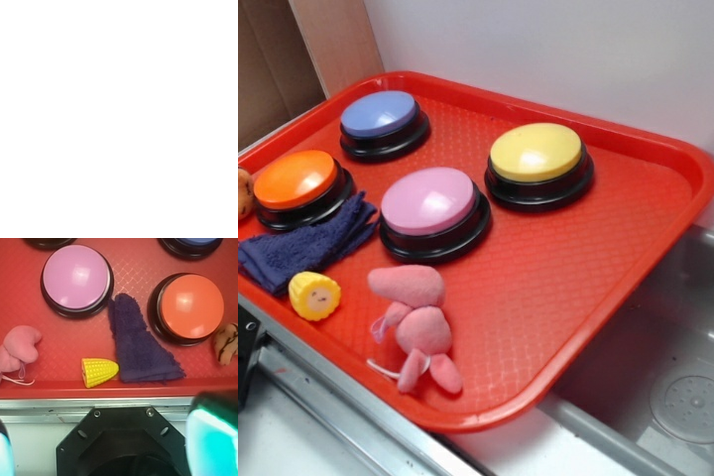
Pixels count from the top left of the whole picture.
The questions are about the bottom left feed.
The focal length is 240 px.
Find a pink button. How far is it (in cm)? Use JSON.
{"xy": [76, 278], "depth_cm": 26.5}
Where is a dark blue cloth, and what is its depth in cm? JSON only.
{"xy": [137, 345], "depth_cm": 28.4}
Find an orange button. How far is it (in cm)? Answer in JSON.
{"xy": [189, 307], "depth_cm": 25.9}
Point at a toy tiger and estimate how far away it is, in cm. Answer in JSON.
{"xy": [237, 341], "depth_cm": 27.4}
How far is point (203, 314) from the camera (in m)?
0.260
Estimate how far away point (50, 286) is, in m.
0.267
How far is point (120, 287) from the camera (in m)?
0.294
